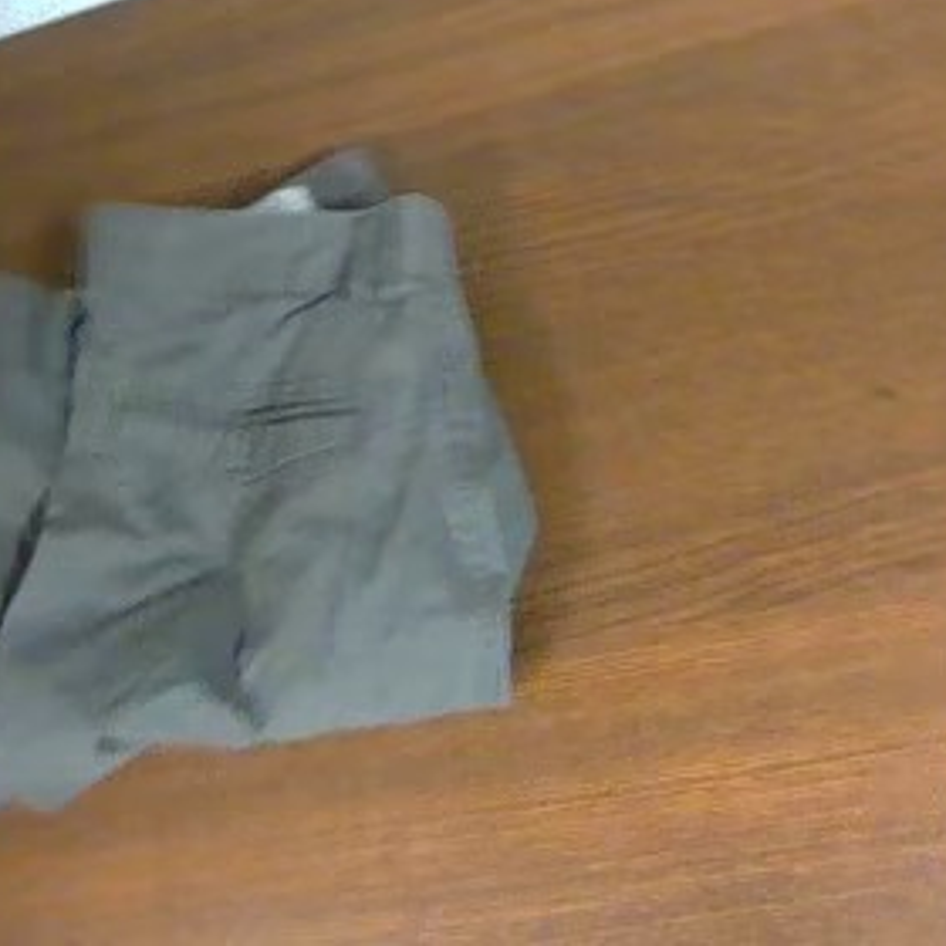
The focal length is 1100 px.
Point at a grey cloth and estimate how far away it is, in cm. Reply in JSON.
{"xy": [214, 494], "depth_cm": 49.1}
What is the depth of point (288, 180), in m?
0.59
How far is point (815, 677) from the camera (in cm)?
44.1
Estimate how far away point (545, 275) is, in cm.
53.1
